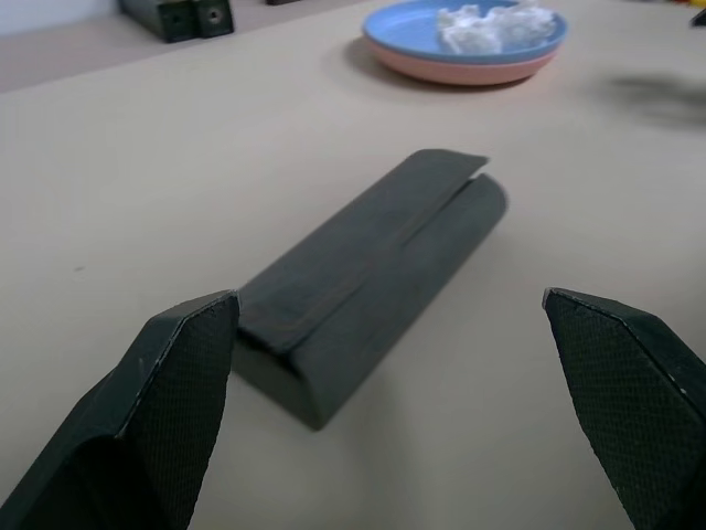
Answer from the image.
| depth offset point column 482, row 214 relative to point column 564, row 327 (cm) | 12 |
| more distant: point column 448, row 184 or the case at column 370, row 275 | point column 448, row 184 |
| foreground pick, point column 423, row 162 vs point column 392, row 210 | point column 392, row 210 |
